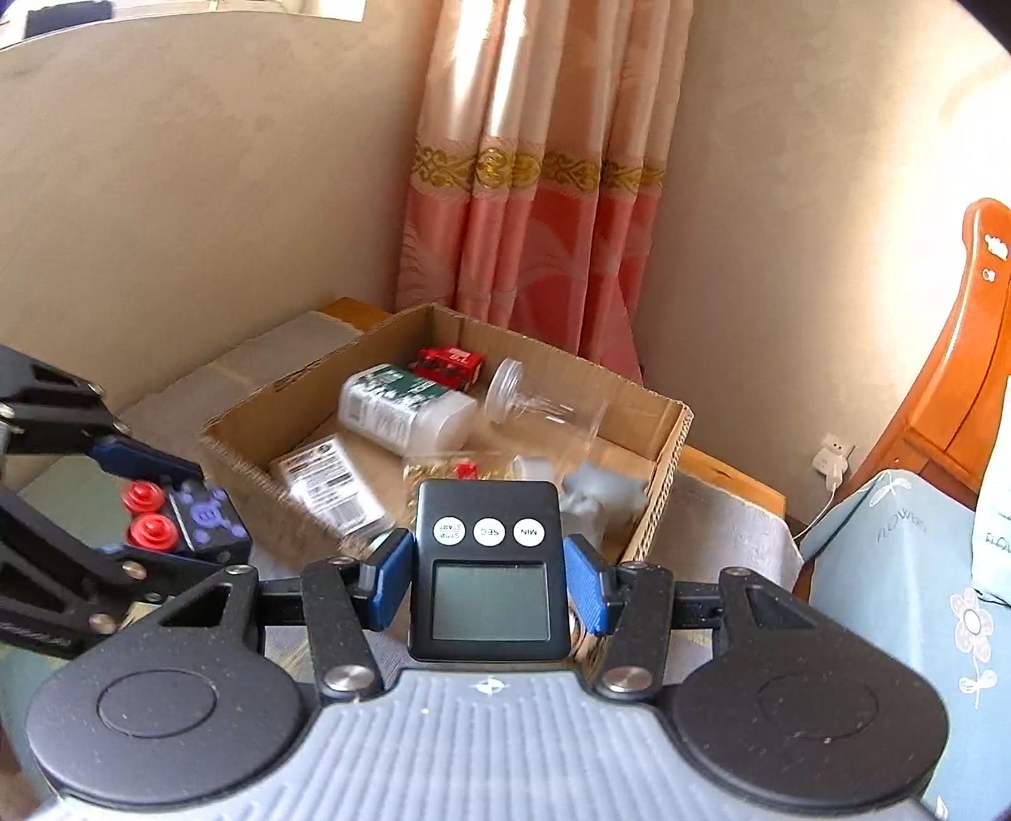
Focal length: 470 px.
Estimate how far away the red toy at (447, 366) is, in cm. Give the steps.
Physical size ≈ 5.6 cm
Opposite edges: (416, 357), (478, 375)
Size in pixels = √((478 - 416)² + (375 - 357)²) = 65 px
Distance = focal length × physical size / size in pixels = 470 × 5.6 / 65 = 40.5 cm
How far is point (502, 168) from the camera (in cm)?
47.7
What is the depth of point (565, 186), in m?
0.615
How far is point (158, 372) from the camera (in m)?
0.379
